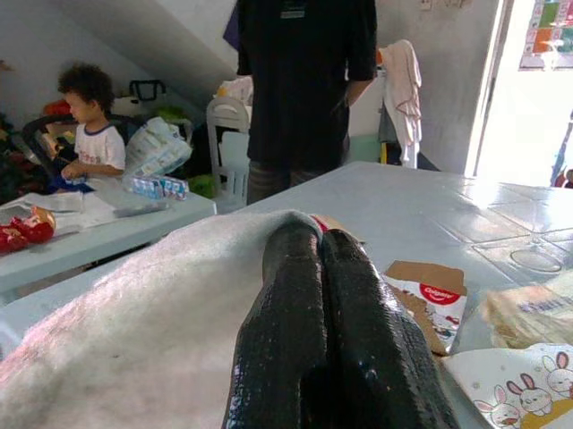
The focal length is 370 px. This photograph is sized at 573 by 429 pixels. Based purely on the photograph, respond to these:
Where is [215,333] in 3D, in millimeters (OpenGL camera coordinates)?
(-21, -34, -103)

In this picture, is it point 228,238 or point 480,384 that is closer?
point 228,238

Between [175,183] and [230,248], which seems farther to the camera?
[175,183]

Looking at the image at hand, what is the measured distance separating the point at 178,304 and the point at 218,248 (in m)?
0.019

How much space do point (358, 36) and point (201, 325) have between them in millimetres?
1034

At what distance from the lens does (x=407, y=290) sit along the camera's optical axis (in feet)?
1.069

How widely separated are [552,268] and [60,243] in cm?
111.7

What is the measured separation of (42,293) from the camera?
339mm

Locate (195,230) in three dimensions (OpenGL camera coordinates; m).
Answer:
(-0.028, -0.005, -0.107)

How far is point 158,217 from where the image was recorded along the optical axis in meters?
1.187

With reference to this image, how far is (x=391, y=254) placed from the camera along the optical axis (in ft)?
1.394

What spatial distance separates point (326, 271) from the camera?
2.96 inches

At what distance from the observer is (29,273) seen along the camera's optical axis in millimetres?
890

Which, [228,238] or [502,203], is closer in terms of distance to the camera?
[228,238]

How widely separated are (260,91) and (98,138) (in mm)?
843

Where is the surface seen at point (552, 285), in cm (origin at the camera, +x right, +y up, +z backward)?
(25.7, -7.0, -35.3)

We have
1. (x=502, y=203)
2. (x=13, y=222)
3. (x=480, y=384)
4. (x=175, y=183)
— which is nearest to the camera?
(x=480, y=384)

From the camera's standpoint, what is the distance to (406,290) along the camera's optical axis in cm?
32.6

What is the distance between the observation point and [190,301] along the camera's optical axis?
9.6cm

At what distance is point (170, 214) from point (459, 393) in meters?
1.118

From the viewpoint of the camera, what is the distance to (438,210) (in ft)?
1.880

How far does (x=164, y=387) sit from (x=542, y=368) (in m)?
0.202

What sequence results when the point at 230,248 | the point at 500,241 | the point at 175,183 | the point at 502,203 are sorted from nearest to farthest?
the point at 230,248
the point at 500,241
the point at 502,203
the point at 175,183
